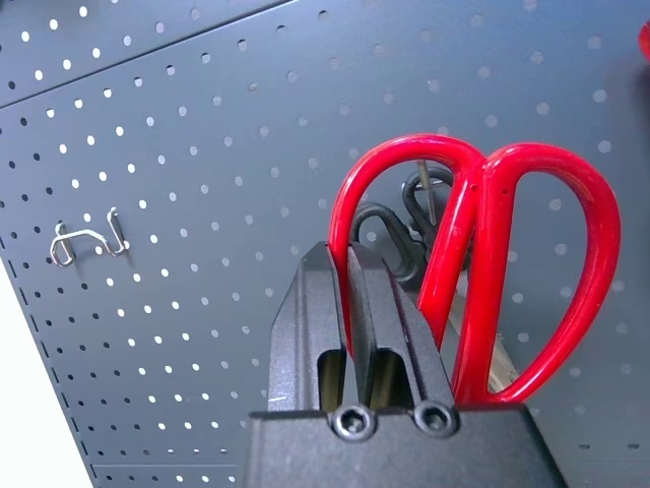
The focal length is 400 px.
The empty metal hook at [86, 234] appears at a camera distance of 29.9 centimeters.
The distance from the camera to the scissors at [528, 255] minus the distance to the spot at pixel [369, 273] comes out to 10.8 centimeters.
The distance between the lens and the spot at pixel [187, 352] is 29.8 centimeters.
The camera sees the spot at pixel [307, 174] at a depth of 23.7 centimeters.
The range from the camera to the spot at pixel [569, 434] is 22.6 centimeters.
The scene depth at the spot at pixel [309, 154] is 23.4 centimeters.
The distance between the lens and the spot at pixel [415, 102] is 21.0 centimeters.
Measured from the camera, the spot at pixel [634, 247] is 19.6 centimeters away.
